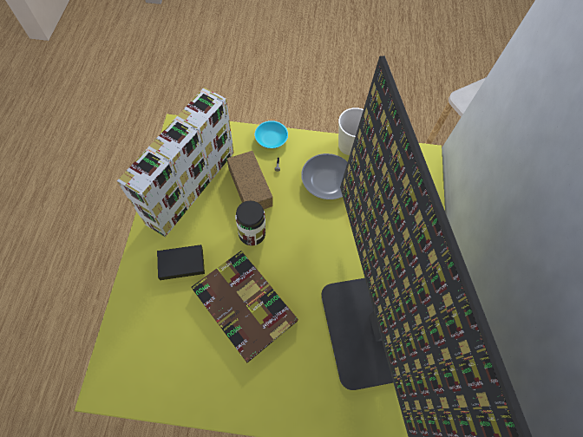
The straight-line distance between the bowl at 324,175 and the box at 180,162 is 36.7 centimeters.
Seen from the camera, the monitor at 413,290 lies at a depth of 59.5 centimeters.
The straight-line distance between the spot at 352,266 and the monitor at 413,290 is 34.6 centimeters.
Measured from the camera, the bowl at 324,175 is 103.6 centimeters away.
